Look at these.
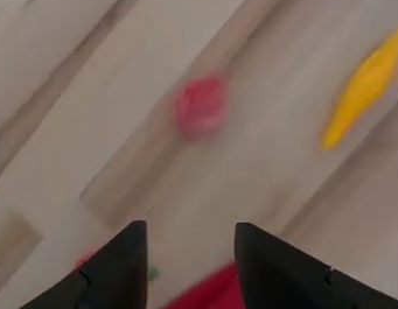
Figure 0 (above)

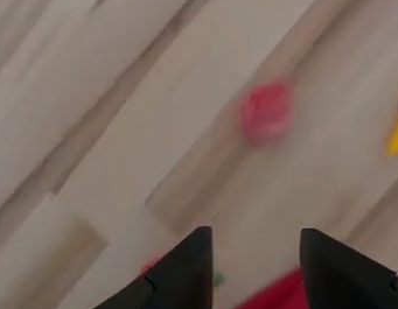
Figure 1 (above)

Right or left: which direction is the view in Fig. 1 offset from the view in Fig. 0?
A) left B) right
A

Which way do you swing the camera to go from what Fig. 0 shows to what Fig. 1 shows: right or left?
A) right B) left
B

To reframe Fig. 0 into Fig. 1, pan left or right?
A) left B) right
A

